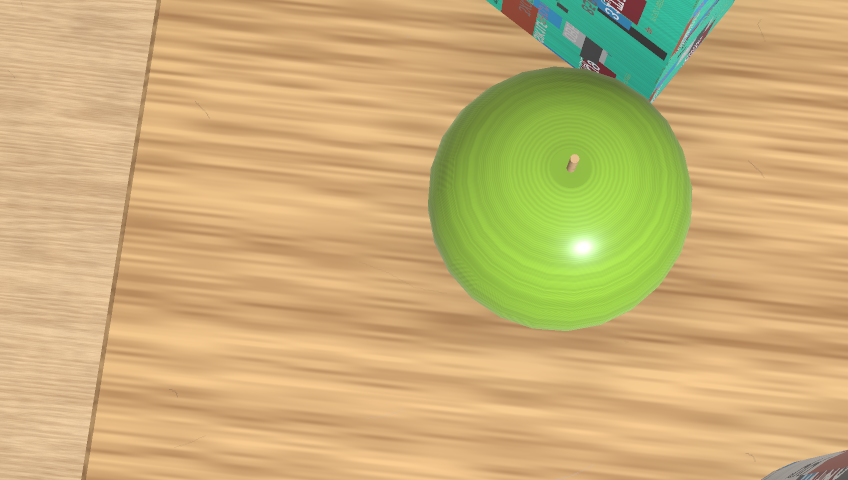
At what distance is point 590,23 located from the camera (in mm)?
446

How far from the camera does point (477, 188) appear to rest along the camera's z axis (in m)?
0.413

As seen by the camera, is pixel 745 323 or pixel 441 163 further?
pixel 745 323

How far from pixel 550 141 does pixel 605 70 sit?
7.1cm

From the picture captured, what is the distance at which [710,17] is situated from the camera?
0.451 metres

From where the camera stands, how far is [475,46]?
1.614ft

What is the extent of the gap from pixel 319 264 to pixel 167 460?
80 millimetres

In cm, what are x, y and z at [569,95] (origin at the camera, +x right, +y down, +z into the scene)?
(4.2, -4.2, 41.7)

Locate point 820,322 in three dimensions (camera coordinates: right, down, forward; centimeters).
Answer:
(12.9, 2.7, 47.2)

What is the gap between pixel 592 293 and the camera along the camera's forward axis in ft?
1.363

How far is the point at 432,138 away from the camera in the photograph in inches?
19.10

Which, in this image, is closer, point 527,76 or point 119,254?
point 527,76

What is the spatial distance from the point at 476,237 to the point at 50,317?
0.923 metres

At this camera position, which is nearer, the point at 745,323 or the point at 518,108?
the point at 518,108

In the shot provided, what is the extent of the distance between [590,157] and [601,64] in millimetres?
71

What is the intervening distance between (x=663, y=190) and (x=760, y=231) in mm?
78

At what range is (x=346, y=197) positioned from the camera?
0.481 meters

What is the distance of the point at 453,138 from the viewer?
0.428 m

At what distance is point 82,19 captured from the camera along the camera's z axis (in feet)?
4.355

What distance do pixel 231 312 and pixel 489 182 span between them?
0.109m

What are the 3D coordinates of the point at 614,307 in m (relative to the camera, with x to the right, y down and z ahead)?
(0.056, 0.020, 0.425)
